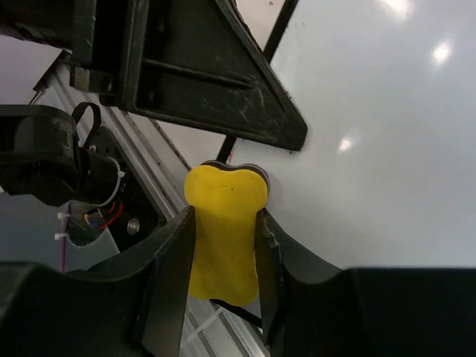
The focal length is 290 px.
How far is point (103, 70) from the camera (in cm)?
12.5
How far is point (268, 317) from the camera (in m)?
0.09
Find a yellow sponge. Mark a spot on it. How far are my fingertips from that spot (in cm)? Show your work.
Where the fingertips would meet: at (225, 215), depth ≈ 14.9 cm
Yellow sponge: at (224, 224), depth ≈ 14.0 cm
Ahead = object depth - fingertip depth = 14.0 - 14.9 = -0.9 cm
Right of the fingertips ≈ 0.0 cm
Down from the fingertips ≈ 0.3 cm
Straight-line distance = √(ahead² + right² + down²) = √((-0.9)² + 0.0² + 0.3²) = 0.9 cm
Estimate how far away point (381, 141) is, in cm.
12.6
